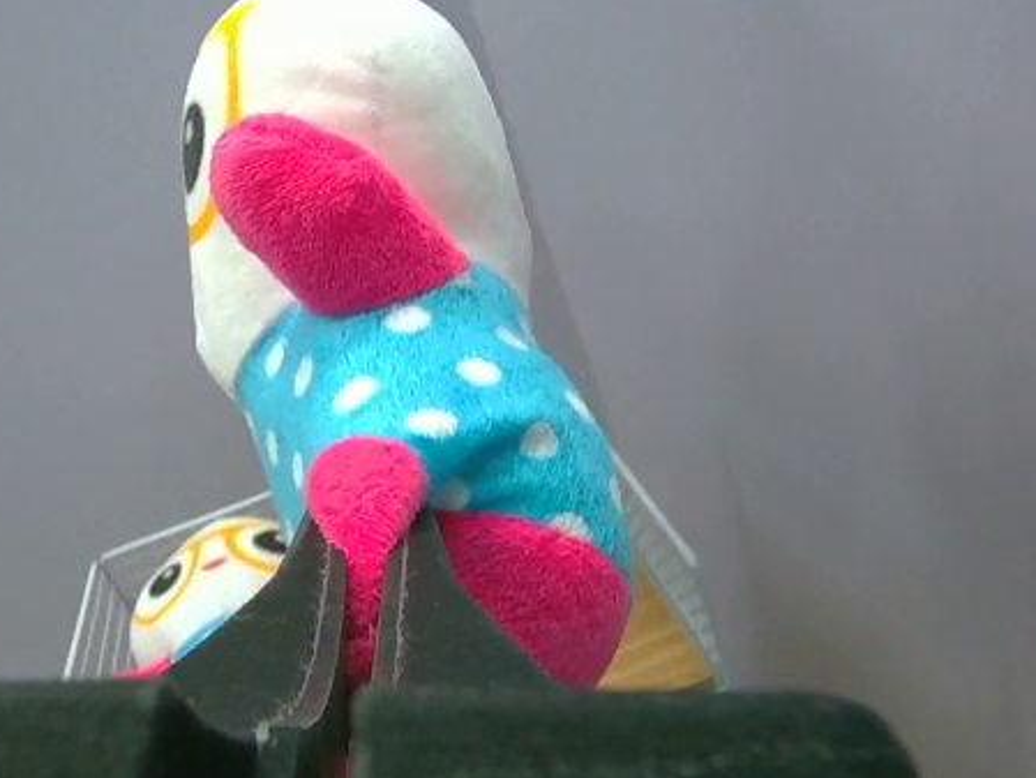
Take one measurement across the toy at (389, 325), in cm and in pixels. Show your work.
Actual size ≈ 6.7 cm
Edge pixels: (219, 382), (530, 279)
Size in the image = sqrt((530 - 219)^2 + (382 - 279)^2) = 328 px
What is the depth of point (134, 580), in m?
0.55
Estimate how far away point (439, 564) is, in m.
0.11
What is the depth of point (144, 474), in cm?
68.5
